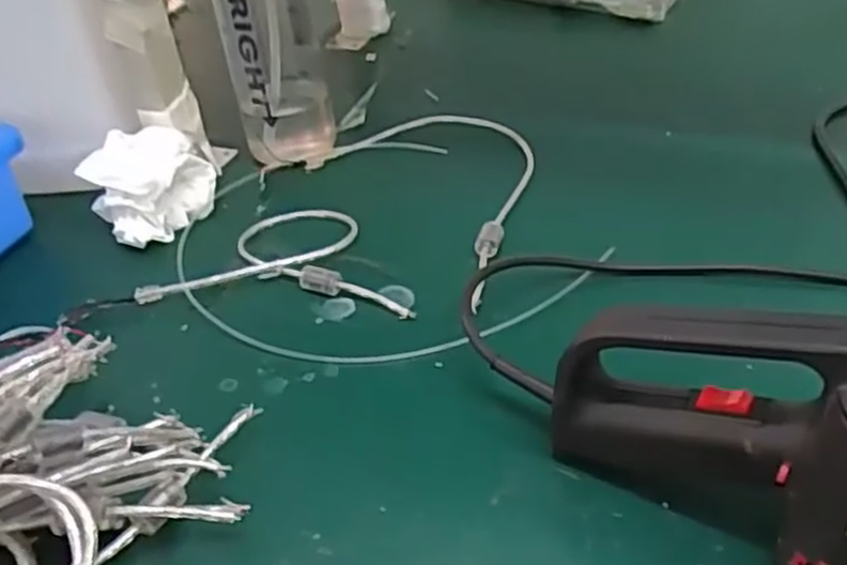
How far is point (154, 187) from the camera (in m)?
0.549
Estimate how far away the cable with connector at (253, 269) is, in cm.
54.6
